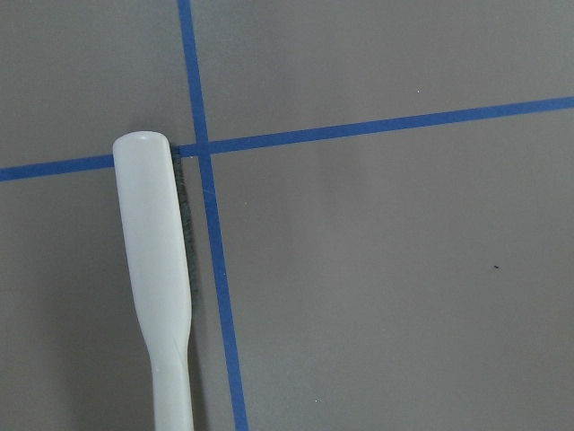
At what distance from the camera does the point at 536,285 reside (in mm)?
358

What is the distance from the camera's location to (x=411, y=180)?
0.350 meters

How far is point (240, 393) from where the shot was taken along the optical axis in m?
0.333

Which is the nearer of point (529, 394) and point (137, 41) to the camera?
point (137, 41)

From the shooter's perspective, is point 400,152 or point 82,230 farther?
point 400,152

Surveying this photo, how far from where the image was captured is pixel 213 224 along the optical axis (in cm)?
33.5

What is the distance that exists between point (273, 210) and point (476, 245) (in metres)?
0.176

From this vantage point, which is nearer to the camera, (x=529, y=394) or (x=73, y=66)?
(x=73, y=66)

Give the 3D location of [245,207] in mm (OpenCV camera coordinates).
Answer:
(-35, -5, 338)

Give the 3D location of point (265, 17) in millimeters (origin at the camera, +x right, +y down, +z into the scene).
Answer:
(-18, -163, 343)

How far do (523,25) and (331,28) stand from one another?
0.172m

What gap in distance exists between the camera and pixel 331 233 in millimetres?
343

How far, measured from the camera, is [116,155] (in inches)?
11.14

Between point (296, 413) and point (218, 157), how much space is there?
217 millimetres

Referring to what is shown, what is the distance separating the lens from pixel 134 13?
0.333 meters

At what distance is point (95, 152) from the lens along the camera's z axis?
0.328 meters

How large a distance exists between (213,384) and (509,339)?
9.92 inches

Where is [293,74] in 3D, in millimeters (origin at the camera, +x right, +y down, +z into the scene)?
(5, -115, 344)

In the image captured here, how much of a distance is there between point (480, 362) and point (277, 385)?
17.3cm

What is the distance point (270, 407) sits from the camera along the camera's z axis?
335 mm

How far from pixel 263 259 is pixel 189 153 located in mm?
104
